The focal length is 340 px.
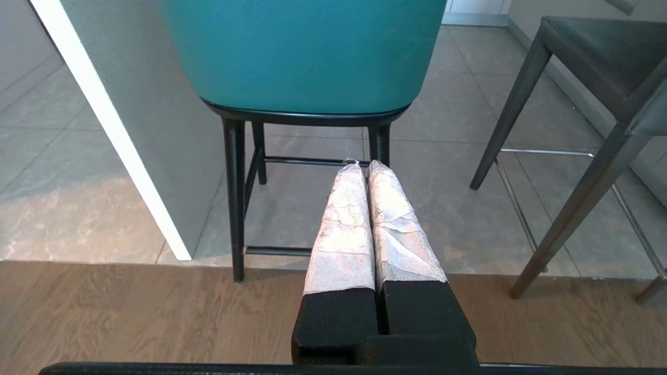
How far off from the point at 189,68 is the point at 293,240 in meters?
0.641

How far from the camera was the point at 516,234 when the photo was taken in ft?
3.505

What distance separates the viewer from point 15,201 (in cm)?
111.0

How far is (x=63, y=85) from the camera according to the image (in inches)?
63.55

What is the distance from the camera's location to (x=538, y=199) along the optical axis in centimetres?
117.4

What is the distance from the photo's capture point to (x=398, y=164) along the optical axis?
129.2 centimetres

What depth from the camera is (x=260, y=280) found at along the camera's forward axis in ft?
3.078

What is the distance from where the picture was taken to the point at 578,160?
51.93 inches

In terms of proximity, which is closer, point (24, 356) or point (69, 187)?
point (24, 356)

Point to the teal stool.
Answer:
(302, 52)

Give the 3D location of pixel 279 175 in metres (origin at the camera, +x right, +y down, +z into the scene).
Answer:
(-0.198, -0.059, 1.226)

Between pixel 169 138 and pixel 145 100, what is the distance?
12.4cm

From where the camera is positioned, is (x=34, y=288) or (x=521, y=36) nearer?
(x=34, y=288)

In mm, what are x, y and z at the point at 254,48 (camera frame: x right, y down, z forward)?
(-101, -181, 429)

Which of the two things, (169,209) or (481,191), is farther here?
(481,191)

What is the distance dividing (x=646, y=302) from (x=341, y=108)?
3.326 ft

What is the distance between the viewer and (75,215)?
3.523 ft

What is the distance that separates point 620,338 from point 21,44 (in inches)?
98.02
